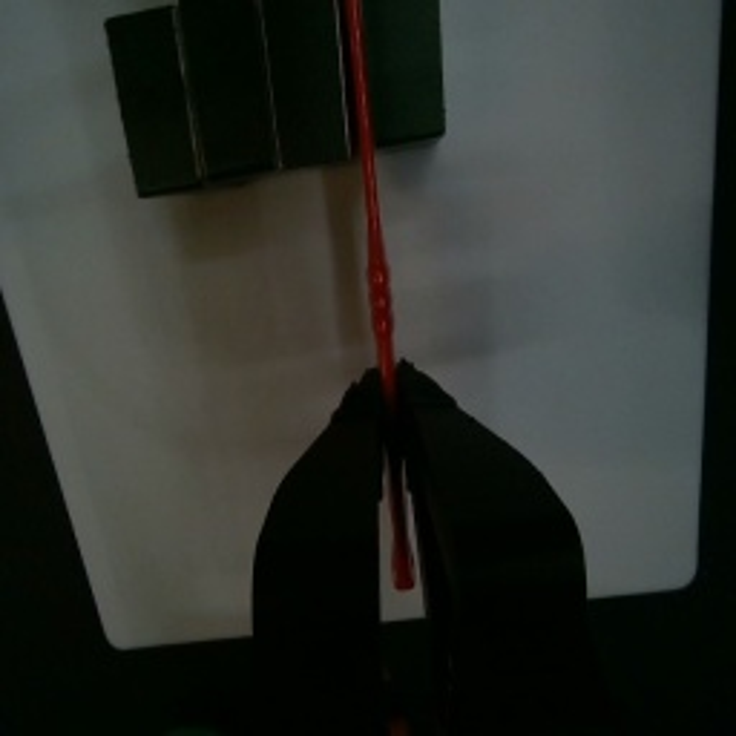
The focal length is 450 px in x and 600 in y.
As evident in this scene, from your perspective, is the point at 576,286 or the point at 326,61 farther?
the point at 576,286

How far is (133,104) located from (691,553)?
9.57 inches

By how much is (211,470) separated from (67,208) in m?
0.10

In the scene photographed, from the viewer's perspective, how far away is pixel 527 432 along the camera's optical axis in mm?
184

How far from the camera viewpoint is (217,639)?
0.22m

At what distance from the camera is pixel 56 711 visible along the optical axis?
241 mm

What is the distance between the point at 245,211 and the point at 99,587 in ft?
0.52

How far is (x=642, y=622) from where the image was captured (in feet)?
0.66

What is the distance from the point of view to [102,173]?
0.17 metres

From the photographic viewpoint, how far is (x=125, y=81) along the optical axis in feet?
0.39

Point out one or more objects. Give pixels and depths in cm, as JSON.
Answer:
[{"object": "dark green sushi roll", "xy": [280, 96], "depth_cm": 11.4}, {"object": "end block", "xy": [406, 81], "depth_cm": 11.4}]

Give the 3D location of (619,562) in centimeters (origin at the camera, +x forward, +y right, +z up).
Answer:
(19.5, 10.9, -6.4)

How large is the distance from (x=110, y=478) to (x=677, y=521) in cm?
24.9

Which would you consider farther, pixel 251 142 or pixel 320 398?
pixel 320 398

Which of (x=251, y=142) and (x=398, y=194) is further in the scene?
(x=398, y=194)

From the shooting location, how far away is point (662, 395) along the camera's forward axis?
0.579ft

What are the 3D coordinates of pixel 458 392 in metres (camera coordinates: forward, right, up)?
(0.182, 0.035, -0.007)

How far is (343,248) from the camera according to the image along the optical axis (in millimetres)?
171
